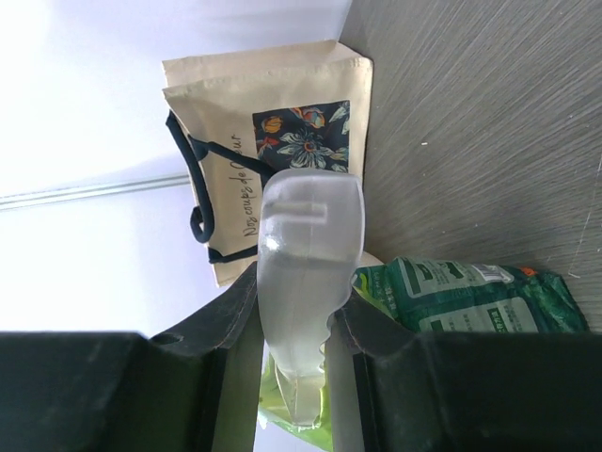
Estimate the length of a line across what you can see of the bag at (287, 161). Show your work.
Real span ≈ 24.5 cm
Edges: (189, 173), (363, 152)
Span in pixels = sqrt((363 - 189)^2 + (173 - 152)^2) = 175 px
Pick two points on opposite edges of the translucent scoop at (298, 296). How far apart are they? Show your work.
Real span ≈ 2.4 cm
Edges: (258, 292), (345, 301)
Span in pixels = sqrt((345 - 258)^2 + (301 - 292)^2) = 87 px
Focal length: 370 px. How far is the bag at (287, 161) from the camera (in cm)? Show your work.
Depth = focal length * real span / span in pixels = 370 * 24.5 / 175 = 51.8 cm
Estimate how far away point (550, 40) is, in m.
0.218
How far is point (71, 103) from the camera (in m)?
0.656
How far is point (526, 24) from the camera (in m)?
0.233
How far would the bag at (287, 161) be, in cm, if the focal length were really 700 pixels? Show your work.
Depth = focal length * real span / span in pixels = 700 * 24.5 / 175 = 98.0 cm
